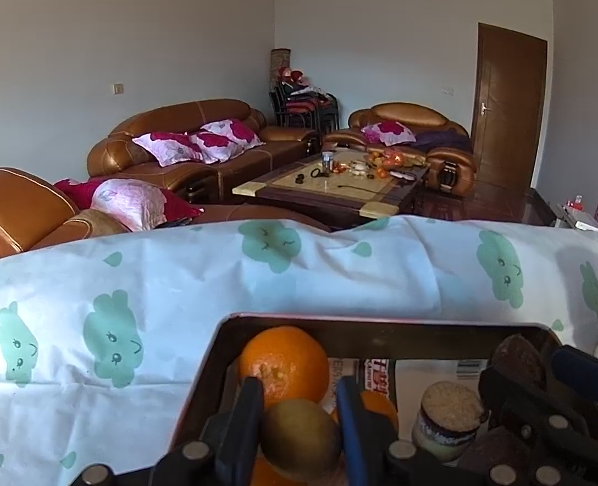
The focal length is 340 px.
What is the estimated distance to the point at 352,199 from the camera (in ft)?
4.856

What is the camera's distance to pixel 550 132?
3099 mm

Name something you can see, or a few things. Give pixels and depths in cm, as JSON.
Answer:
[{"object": "kiwi", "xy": [301, 440], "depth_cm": 8.7}, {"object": "tray", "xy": [221, 360], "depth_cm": 16.8}]

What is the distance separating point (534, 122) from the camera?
3.265 metres

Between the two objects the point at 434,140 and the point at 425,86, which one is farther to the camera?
the point at 425,86

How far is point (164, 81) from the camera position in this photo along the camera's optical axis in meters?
2.670

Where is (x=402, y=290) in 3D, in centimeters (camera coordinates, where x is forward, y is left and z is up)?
(20.8, -6.7, -2.9)

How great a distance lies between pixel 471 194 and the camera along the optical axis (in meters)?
3.343

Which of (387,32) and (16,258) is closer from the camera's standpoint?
(16,258)

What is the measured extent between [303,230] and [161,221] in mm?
1142

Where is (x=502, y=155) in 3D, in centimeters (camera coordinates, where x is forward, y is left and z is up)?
(361.4, -253.2, 121.2)

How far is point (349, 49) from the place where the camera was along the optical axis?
12.432 feet

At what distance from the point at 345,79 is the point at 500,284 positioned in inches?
171.36

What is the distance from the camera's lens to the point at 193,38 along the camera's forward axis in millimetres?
2832

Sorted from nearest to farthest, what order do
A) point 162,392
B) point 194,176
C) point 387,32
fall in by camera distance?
point 162,392
point 194,176
point 387,32

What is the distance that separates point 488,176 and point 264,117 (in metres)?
2.855

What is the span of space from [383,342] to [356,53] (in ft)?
14.585

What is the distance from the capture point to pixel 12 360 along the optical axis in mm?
177
